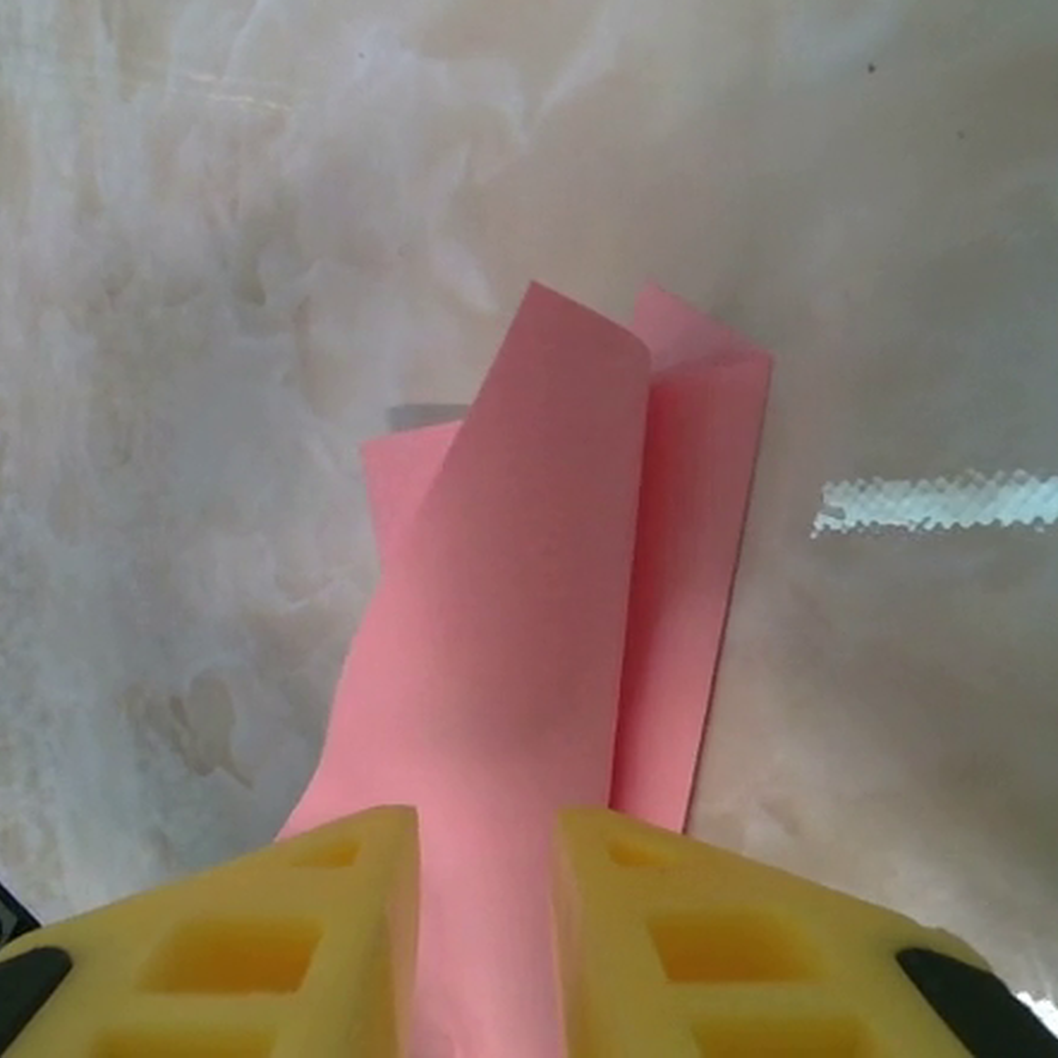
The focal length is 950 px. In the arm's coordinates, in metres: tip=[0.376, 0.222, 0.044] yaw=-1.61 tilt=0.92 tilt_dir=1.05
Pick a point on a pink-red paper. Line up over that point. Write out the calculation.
Pink-red paper: pixel (532, 661)
Where the gripper would land: (703, 765)
Error right in the image ~ -0.022 m
Error up in the image ~ 0.010 m
Image right, in the arm's axes = (cos(yaw), sin(yaw)) = (cos(-1.61), sin(-1.61)) = (-0.039, -0.999)
Image up, in the arm's axes = (-sin(yaw), cos(yaw)) = (0.999, -0.039)
Move = error right * image right + error up * image up = -0.022 * (-0.039, -0.999) + 0.010 * (0.999, -0.039) = (0.011, 0.022) m
New position = tip + move = (0.376, 0.222) + (0.011, 0.022) = (0.387, 0.244) m
Length of the move = sqrt(0.011**2 + 0.022**2) = 0.025 m
Lined up before moving (within 0.02 m)? 0.025 >= 0.02, so no
